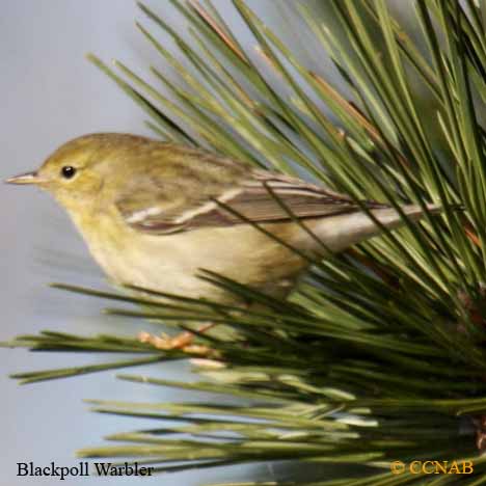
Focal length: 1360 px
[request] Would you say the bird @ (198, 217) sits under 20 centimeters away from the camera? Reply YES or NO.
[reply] NO
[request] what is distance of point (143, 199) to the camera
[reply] Point (143, 199) sits about 43.2 centimeters away.
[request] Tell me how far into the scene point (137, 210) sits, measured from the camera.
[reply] Estimated at 42.6 centimeters.
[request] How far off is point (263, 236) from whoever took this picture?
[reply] 40.1 centimeters from the camera.
